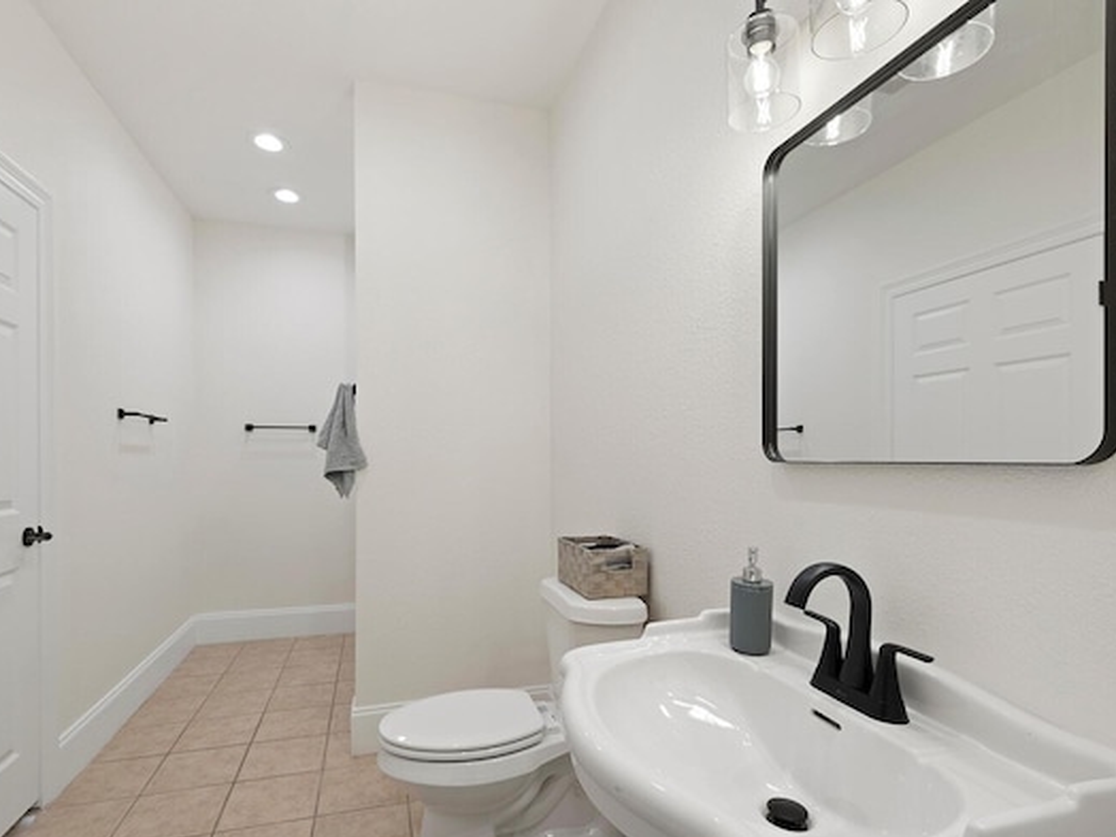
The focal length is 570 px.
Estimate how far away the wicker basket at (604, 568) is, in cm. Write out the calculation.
Opposite edges: (557, 568), (650, 568)
True size ≈ 26.8 cm
Apparent size = 650 - 557 = 93 px
Distance from the camera = focal length * true size / apparent size = 570 * 26.8 / 93 = 164.3 cm
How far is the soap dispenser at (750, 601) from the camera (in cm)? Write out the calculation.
Opposite edges: (750, 547), (750, 656)
True size ≈ 20.6 cm
Apparent size = 656 - 547 = 109 px
Distance from the camera = focal length * true size / apparent size = 570 * 20.6 / 109 = 107.7 cm
